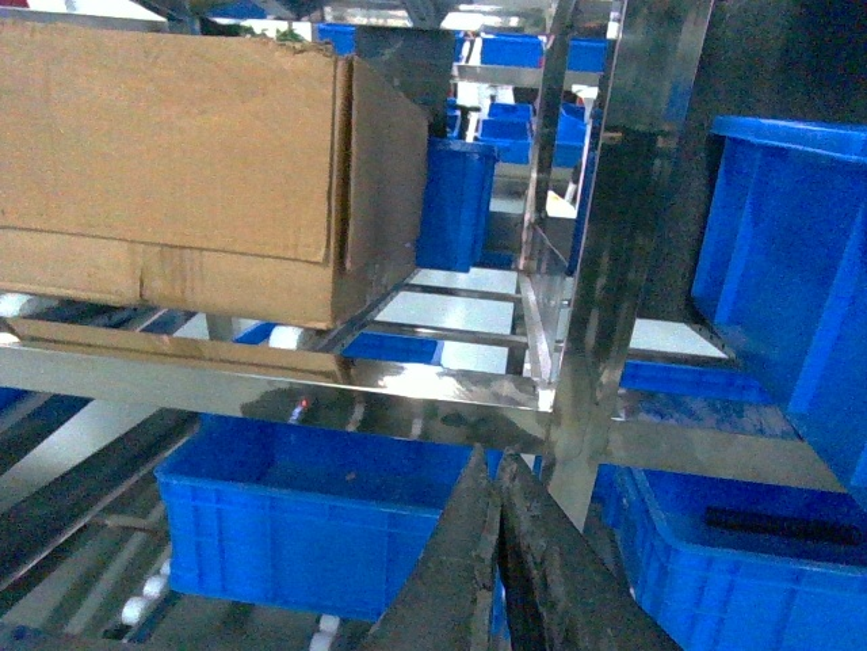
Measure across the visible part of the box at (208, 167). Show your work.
Physical span ≈ 19.4 cm
Endpoints: (199, 310), (217, 38)
Span in the image = √((217 - 199)² + (310 - 38)²) = 273 px
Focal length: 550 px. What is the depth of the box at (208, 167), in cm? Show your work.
Distance = focal length × physical span / span in the image = 550 × 19.4 / 273 = 39.1 cm
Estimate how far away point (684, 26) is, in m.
0.247
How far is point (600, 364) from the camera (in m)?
0.329
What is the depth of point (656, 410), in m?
0.358
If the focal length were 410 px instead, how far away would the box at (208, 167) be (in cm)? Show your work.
Distance = focal length × physical span / span in the image = 410 × 19.4 / 273 = 29.1 cm
